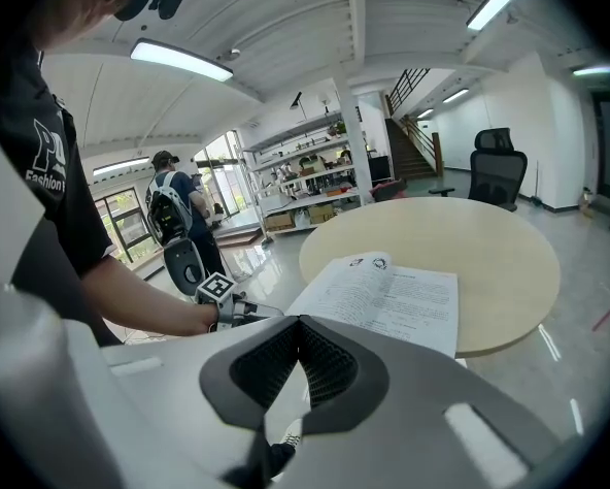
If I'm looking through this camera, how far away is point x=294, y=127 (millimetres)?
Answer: Approximately 2115 mm.
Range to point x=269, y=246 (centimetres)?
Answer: Approximately 291.0 cm.
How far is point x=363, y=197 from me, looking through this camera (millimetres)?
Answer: Approximately 2450 mm.
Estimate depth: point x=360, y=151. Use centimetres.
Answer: Approximately 222.0 cm.
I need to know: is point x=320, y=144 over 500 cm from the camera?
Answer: No.
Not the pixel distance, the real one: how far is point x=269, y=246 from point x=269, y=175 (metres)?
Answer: Approximately 1.376 m.
